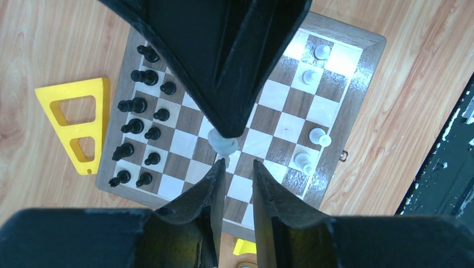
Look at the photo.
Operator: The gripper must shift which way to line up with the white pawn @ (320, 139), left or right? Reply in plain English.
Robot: Hmm, right.
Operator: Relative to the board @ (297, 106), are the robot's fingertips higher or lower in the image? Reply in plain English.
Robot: In the image, the robot's fingertips appear lower than the board @ (297, 106).
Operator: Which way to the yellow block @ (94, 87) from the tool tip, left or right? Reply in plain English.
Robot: Pretty sure it's left.
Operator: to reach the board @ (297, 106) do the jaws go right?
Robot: Yep
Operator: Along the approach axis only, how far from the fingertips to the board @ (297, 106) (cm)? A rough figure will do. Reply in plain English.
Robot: 13 centimeters forward.
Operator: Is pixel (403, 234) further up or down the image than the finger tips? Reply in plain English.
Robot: Pixel (403, 234) is further down in the image.
